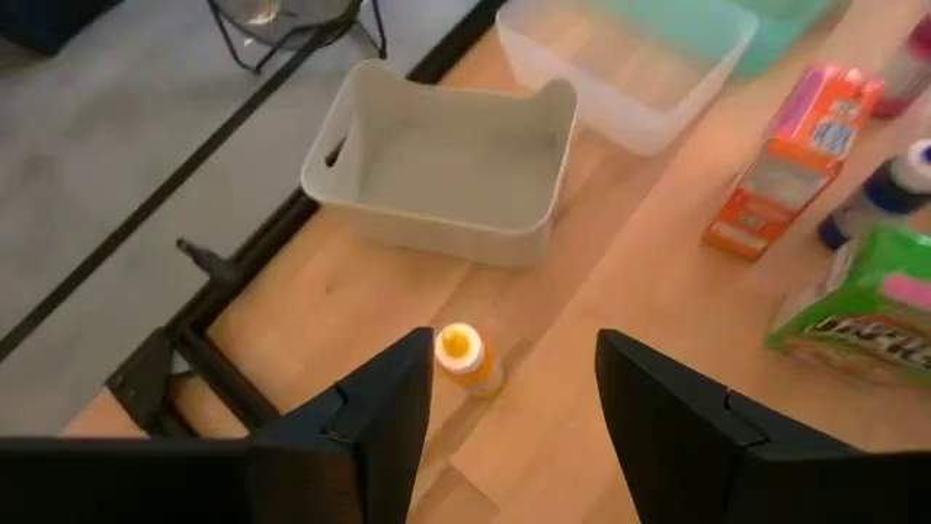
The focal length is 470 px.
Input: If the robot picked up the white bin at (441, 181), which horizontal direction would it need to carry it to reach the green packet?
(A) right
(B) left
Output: A
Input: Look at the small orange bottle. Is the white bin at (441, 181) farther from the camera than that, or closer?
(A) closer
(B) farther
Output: B
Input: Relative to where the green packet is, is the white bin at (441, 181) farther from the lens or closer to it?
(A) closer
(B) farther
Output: B
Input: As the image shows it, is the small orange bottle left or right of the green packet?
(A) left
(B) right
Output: A
